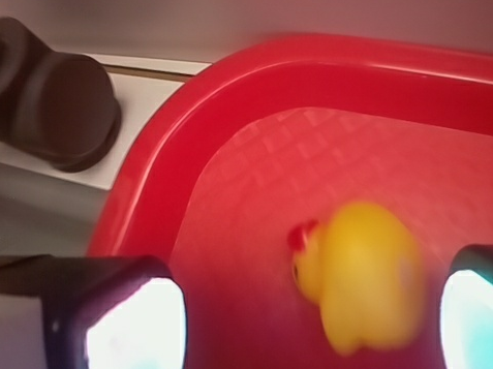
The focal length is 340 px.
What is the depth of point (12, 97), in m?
0.09
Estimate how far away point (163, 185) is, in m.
0.10
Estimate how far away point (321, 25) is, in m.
0.11
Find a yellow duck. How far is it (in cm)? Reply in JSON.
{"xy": [359, 266], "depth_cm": 7.1}
